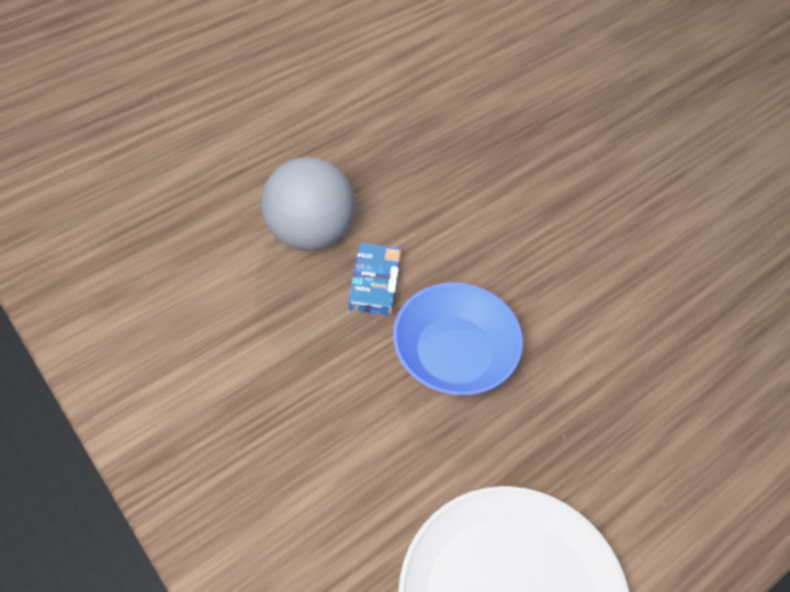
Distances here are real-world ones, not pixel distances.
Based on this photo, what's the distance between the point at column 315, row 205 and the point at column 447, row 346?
About 132 millimetres.
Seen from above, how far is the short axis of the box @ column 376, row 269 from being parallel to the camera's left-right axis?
About 3 degrees.
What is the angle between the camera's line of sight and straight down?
About 34 degrees.
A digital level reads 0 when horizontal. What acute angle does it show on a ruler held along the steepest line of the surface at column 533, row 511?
About 27 degrees.
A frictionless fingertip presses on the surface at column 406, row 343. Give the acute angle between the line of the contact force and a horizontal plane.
About 42 degrees.
